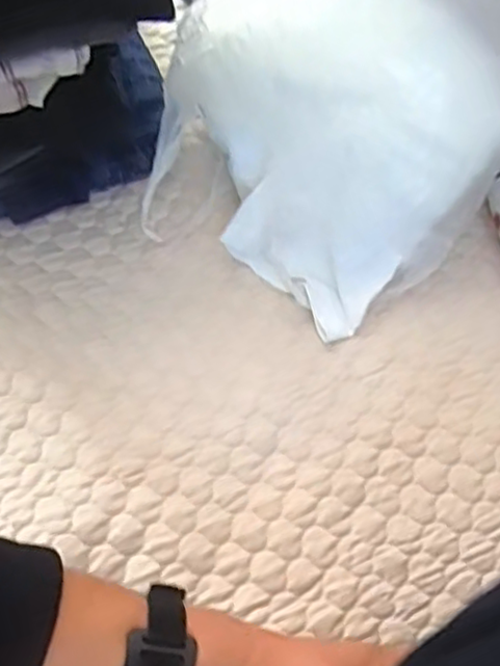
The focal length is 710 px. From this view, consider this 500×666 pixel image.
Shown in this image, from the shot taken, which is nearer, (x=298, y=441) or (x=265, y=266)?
(x=298, y=441)

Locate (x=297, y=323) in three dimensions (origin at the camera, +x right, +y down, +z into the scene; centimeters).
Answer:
(4.0, -0.6, 60.4)

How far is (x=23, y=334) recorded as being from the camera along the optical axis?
0.59m

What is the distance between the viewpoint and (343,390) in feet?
1.89

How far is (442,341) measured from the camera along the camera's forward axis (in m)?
0.60

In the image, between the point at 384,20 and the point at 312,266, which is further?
the point at 312,266

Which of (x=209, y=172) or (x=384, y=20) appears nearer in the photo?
(x=384, y=20)

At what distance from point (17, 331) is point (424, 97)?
1.197 feet

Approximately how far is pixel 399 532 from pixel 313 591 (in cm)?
8.1

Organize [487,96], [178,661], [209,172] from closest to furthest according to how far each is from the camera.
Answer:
[178,661]
[487,96]
[209,172]

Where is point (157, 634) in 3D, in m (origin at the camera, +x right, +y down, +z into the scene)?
(-0.045, 0.148, 0.329)

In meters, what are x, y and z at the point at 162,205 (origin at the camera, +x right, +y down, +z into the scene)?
(-0.077, -0.110, 0.651)

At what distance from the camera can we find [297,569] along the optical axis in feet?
1.63

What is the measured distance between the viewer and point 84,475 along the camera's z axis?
20.47 inches

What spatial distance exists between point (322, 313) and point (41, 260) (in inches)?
9.62

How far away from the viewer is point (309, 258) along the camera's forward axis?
60.7cm

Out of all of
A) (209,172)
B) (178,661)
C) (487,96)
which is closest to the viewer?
(178,661)

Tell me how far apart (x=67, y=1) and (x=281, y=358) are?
0.951 feet

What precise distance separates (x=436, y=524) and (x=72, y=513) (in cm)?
27.2

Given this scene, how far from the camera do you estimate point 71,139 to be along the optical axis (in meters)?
0.60

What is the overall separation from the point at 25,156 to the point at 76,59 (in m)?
0.09

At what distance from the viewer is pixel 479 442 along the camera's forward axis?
557mm

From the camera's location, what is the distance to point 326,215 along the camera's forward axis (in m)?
0.59
